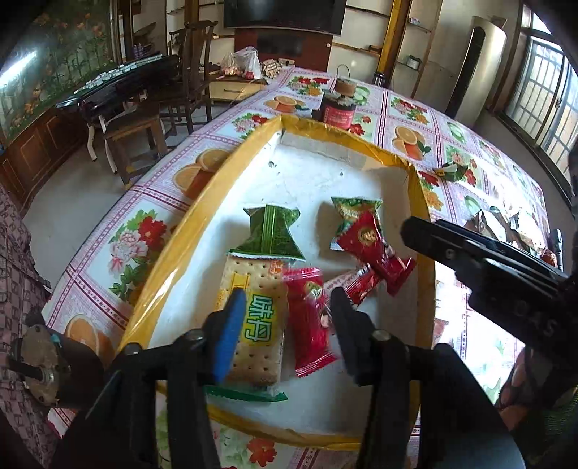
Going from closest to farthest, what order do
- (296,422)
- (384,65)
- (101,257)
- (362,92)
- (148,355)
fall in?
(148,355) → (296,422) → (101,257) → (362,92) → (384,65)

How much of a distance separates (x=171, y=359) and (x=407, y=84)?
239.9 centimetres

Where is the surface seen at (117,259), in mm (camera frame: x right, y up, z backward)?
(-149, -19, -154)

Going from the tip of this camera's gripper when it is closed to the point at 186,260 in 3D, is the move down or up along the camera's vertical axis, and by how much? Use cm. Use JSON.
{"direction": "up", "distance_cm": 1.9}

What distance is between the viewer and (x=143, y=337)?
0.347 ft

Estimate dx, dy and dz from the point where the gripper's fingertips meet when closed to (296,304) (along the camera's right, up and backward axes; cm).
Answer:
(0.6, -0.7, -0.5)

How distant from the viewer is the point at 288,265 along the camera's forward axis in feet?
0.51

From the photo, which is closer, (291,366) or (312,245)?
(291,366)

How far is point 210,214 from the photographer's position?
168 mm

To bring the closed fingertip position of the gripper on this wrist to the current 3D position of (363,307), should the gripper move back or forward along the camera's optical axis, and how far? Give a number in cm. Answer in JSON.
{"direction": "forward", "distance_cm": 3.1}

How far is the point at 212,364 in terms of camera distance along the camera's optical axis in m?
0.07

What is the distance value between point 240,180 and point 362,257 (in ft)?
0.42

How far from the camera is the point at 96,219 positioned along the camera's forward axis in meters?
1.02

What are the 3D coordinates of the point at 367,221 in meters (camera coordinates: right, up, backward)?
(0.065, 0.013, -0.172)

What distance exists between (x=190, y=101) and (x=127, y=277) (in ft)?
4.65

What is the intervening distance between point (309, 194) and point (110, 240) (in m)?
0.21

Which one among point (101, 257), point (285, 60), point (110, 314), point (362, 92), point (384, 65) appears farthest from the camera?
point (285, 60)

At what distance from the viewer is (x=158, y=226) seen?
0.590 ft

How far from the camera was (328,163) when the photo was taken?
0.860 ft

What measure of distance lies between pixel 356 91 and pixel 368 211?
0.38 meters

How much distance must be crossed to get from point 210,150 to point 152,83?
1.50 meters

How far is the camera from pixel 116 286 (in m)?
0.14

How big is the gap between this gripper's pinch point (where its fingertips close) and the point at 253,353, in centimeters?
4.0

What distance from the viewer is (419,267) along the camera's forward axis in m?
0.17

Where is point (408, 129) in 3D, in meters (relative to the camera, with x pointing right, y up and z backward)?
(0.235, 0.210, -0.345)

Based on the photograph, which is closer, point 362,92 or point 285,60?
point 362,92
